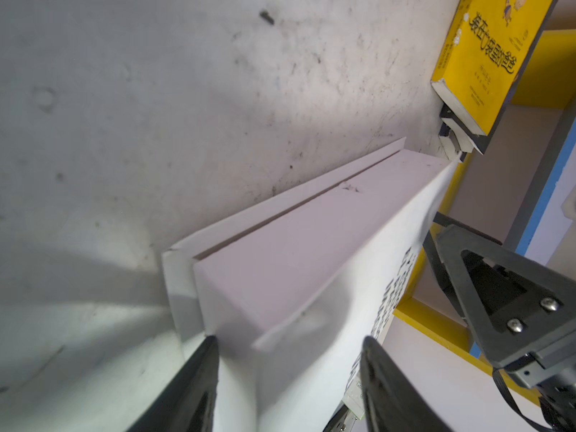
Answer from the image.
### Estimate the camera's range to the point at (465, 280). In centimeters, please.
15.6 cm

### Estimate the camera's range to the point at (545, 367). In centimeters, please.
14.8 cm

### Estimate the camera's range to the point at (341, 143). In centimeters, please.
14.5 cm

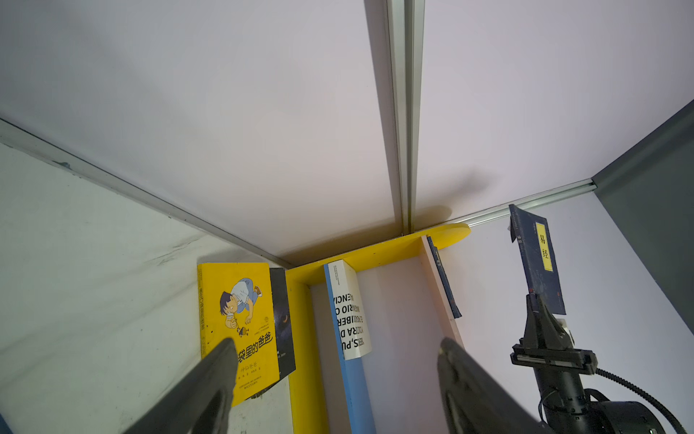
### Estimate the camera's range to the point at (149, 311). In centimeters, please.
31.2 cm

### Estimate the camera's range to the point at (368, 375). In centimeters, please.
72.9 cm

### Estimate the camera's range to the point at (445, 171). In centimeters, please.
51.4 cm

